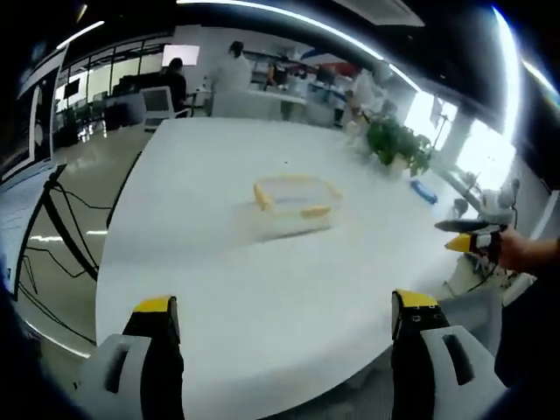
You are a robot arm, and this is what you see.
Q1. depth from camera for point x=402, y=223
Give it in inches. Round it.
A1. ~20 in.

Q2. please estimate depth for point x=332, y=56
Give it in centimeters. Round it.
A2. ~386 cm.

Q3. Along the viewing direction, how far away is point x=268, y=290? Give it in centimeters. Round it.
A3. ~26 cm.

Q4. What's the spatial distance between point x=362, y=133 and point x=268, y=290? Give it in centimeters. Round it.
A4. ~102 cm.

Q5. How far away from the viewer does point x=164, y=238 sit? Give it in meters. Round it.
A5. ~0.28 m.

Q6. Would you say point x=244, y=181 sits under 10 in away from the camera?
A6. No.

